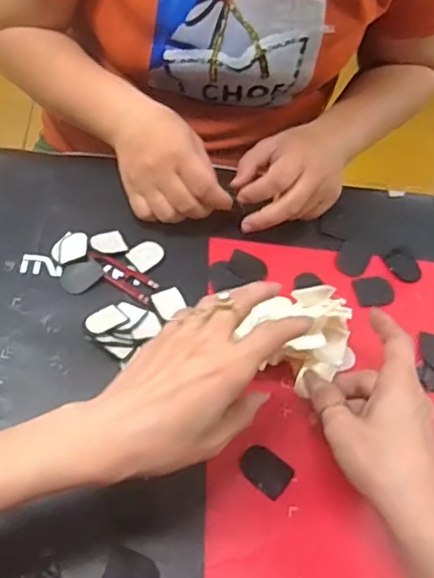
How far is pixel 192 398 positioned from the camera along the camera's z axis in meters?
0.323

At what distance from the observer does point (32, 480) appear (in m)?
0.289

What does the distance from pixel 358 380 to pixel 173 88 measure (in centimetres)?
32.7

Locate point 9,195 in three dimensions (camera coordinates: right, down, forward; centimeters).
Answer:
(-18.5, -8.3, 49.5)

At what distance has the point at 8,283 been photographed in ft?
1.501

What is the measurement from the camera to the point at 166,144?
1.561 feet

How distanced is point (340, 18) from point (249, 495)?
1.337 feet

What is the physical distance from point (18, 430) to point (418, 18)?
50.5cm

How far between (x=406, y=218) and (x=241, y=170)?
0.170 meters

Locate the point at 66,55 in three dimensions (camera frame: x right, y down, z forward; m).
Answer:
(-0.143, -0.220, 0.528)

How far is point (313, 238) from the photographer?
0.544 meters

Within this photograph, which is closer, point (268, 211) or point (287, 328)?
point (287, 328)

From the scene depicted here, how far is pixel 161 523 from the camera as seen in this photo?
387 mm

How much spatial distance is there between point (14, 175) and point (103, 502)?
0.295m

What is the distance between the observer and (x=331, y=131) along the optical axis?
0.559 metres

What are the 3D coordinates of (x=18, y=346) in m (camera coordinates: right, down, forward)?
(-0.153, 0.044, 0.429)

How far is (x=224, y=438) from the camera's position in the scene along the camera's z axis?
0.350 meters

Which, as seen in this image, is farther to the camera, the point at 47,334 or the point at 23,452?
the point at 47,334

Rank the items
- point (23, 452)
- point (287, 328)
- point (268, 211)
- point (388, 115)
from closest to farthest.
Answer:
point (23, 452)
point (287, 328)
point (268, 211)
point (388, 115)

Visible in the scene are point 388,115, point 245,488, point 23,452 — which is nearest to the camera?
point 23,452

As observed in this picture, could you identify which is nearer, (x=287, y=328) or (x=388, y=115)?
(x=287, y=328)

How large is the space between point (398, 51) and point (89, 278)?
37.7 centimetres

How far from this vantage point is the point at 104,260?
47.9 cm
